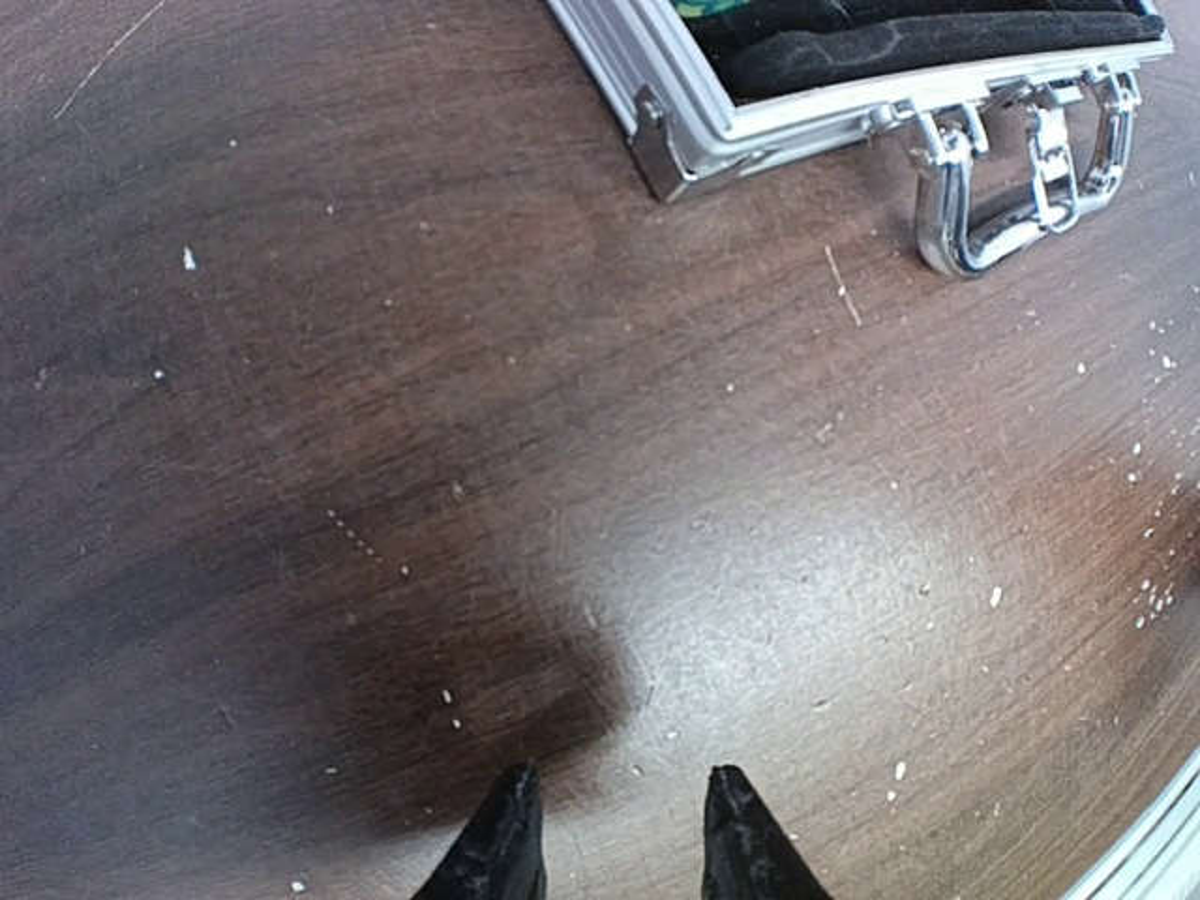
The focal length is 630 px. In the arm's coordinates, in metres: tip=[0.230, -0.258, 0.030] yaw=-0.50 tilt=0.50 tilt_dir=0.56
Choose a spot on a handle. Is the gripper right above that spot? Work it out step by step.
Handle: at (957, 248)
Going straight down, the gripper lands at: (591, 741)
Offset right in the image ≈ 0.074 m
Offset up in the image ≈ 0.100 m
Image right, in the arm's axes = (cos(yaw), sin(yaw)) = (cos(-0.50), sin(-0.50)) = (0.878, -0.479)
Image up, in the arm's axes = (-sin(yaw), cos(yaw)) = (0.479, 0.878)
Move = offset right · image right + offset up · image up = 0.074 · (0.878, -0.479) + 0.100 · (0.479, 0.878) = (0.113, 0.052) m
Goal = tip + move = (0.230, -0.258) + (0.113, 0.052) = (0.343, -0.206) m
Distance to move = √(0.113² + 0.052²) = 0.124 m
Lined up (within 0.02 m)? 0.124 ≥ 0.02, so no
